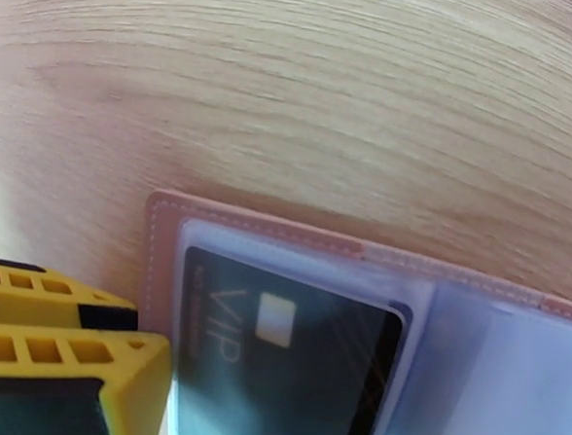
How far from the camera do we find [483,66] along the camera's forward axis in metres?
0.078

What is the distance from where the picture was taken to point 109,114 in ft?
0.377

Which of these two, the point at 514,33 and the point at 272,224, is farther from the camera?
the point at 272,224

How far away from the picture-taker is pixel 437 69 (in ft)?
0.268

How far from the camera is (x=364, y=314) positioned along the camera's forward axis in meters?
0.082

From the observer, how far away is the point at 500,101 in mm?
78

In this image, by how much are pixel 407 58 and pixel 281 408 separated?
3.38 inches

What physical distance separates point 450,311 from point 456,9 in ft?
0.229

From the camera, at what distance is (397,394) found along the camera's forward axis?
0.278ft

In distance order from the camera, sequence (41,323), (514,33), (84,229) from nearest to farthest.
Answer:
(514,33)
(41,323)
(84,229)

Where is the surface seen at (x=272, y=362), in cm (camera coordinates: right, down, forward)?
(-0.3, 3.3, 8.9)

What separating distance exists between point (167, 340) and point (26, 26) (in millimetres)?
141

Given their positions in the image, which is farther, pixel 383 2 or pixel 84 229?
pixel 84 229

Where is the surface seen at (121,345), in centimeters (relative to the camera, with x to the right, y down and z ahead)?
(-4.0, 3.0, 8.8)

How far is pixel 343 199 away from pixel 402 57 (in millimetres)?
36

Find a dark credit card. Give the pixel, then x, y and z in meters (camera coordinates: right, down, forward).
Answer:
[287,368], at (0.000, 0.034, 0.088)

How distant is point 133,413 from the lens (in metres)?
0.076

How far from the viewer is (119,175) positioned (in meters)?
0.116
